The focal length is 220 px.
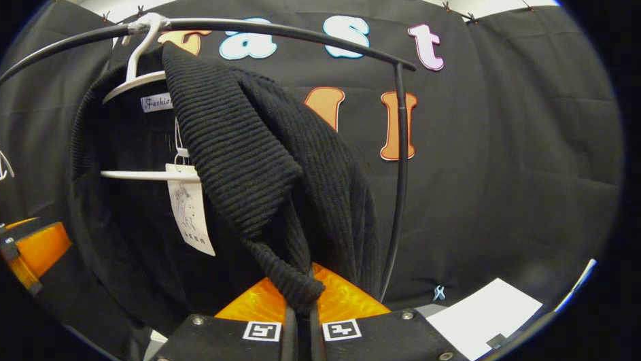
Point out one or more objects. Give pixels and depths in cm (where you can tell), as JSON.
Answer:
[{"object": "white sheet", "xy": [484, 317]}, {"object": "rail", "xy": [281, 30], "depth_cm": 21.1}, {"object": "cardigan", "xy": [260, 164], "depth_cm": 10.2}]

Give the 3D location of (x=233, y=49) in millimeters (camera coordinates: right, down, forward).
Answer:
(-361, -633, 712)

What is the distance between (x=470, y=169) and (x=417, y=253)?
1.805ft

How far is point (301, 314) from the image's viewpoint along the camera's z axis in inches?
3.53

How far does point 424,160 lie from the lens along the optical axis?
2.920ft

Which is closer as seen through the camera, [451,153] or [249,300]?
[249,300]

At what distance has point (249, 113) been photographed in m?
0.108

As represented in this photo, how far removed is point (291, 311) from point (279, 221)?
0.054m

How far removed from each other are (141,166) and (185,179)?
7.1 cm

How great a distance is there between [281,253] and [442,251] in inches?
47.86

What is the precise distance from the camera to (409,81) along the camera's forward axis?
81.3 centimetres

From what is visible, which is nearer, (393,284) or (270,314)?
(270,314)

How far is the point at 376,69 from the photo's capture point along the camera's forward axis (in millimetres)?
790

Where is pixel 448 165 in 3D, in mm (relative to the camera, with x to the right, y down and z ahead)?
(620, -65, 906)

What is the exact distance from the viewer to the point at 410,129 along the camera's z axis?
857mm

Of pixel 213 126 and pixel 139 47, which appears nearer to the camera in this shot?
pixel 213 126

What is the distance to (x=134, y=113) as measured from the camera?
6.04 inches

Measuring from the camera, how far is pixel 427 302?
1.055 m
